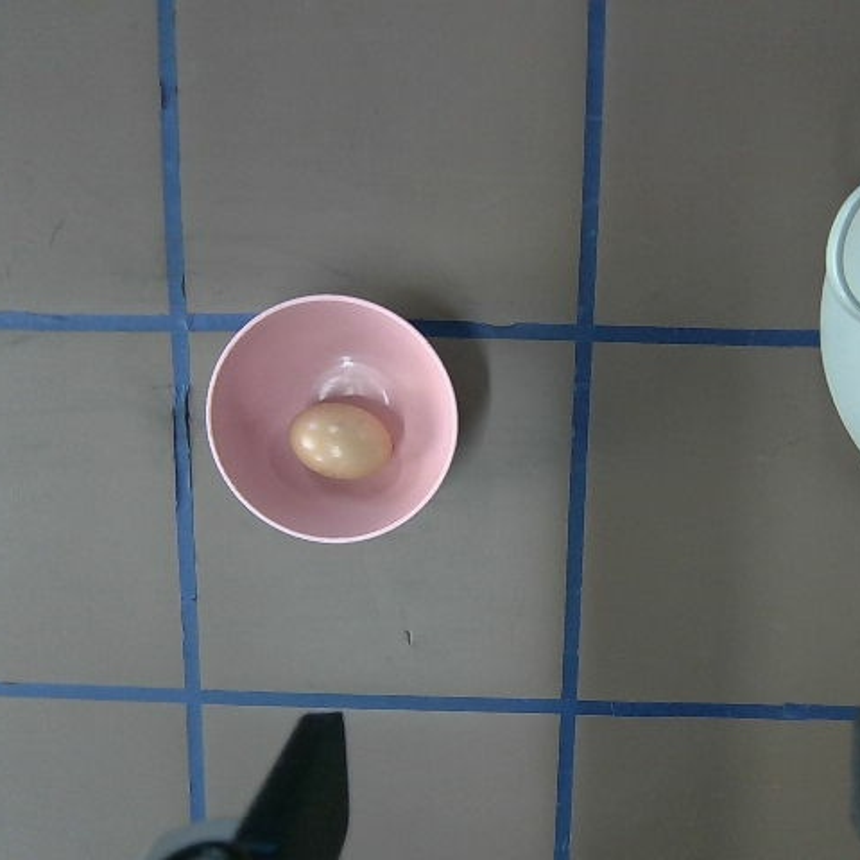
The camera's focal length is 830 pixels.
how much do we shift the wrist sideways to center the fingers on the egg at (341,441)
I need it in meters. left 0.118 m
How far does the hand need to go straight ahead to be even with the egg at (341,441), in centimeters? about 30.6 cm
